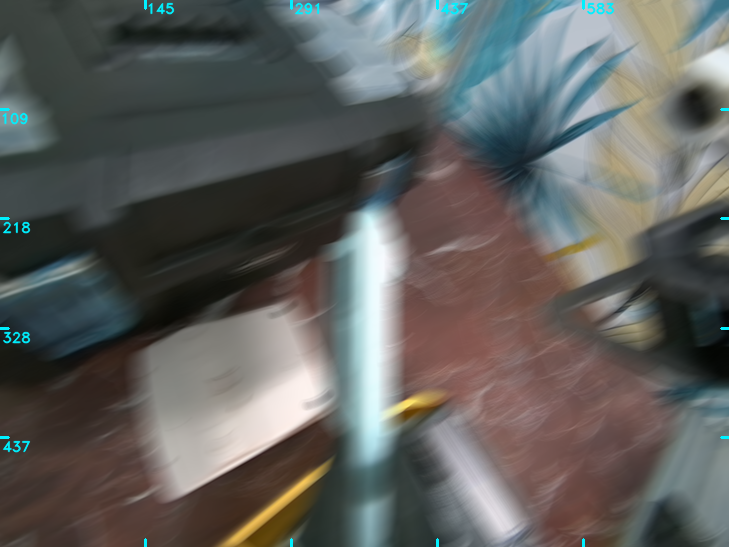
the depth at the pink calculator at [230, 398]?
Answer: Roughly 257 millimeters.
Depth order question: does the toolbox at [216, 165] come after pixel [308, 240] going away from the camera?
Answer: No.
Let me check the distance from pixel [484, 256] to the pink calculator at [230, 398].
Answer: Best guess: 403 millimeters.
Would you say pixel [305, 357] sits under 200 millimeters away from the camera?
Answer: No.
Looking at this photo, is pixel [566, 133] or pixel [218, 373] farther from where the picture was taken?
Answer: Pixel [566, 133] is deeper.
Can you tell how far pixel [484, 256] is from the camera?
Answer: Depth: 491 millimeters.
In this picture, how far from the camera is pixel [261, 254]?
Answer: 288 millimeters, roughly.
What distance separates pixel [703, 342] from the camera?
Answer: Its depth is about 159 millimeters.
